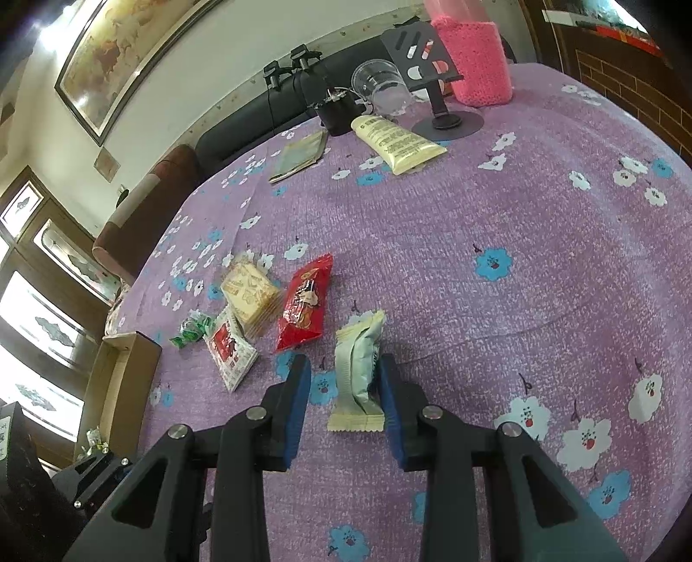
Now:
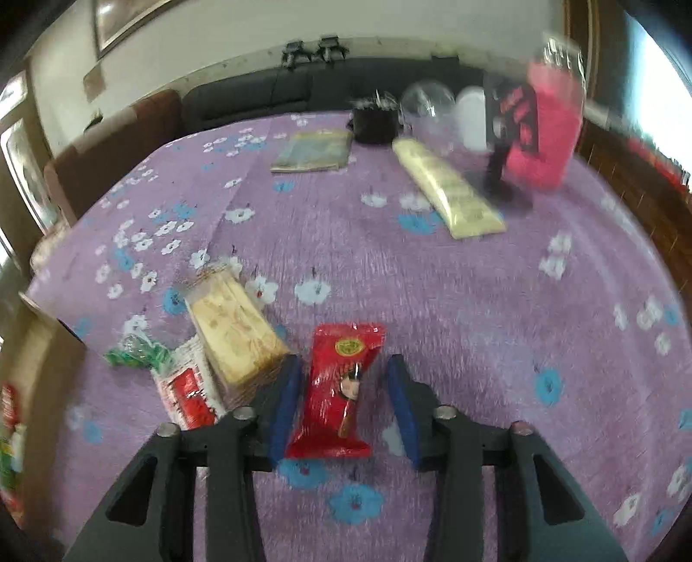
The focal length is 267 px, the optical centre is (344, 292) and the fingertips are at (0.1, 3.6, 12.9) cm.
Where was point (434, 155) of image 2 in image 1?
[382, 119]
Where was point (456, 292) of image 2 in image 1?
[394, 214]
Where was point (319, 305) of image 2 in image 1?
[300, 258]
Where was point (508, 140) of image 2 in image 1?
[426, 77]
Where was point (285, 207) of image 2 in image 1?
[279, 205]
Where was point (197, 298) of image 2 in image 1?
[227, 282]
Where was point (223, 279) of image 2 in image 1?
[242, 264]
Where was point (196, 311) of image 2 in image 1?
[226, 290]
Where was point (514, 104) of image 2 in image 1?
[418, 45]
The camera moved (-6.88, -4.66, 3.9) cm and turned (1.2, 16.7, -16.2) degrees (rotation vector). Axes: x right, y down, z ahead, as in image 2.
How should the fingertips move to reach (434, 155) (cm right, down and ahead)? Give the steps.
Match in image 1: (382, 119)
Lens distortion: large, but it mostly cancels out here
With the camera's turn undone = (382, 119) rotated by (-1.2, -16.7, 16.2) degrees = (349, 137)
Shift in x = 349 − 434 = -85 px
Pixels from centre = 349 − 344 = 5 px
Depth = (focal length × move right − pixels from centre × move ahead) ÷ shift = (267 × (-6.88) − 5 × 3.9) ÷ (-85) = (-1836.96 − 19.5) ÷ (-85) = -1856.46 ÷ (-85) = 21.8 cm
Right of the camera ≈ 8.6 cm
Down from the camera ≈ -12.9 cm
From the fingertips = (right, down, depth) − fingertips = (8.6, -12.9, 21.8) − (0.1, 3.6, 12.9) = (8.5, -16.5, 8.9) cm
Would the fingertips close on that exact spot? no
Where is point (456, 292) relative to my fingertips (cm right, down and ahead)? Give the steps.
Match in image 1: (394, 214)
Lens distortion: small
With the camera's turn undone = (394, 214) rotated by (-1.2, -16.7, 16.2) degrees = (335, 227)
Shift in x = 335 − 456 = -121 px
Pixels from centre = 335 − 344 = -9 px
Depth = (focal length × move right − pixels from centre × move ahead) ÷ shift = (267 × (-6.88) − (-9) × 3.9) ÷ (-121) = (-1836.96 − (-35.1)) ÷ (-121) = -1801.86 ÷ (-121) = 14.9 cm
Right of the camera ≈ 6.6 cm
Down from the camera ≈ 0.0 cm
From the fingertips = (right, down, depth) − fingertips = (6.6, 0.0, 14.9) − (0.1, 3.6, 12.9) = (6.5, -3.6, 2.0) cm
Would the fingertips close on that exact spot? no
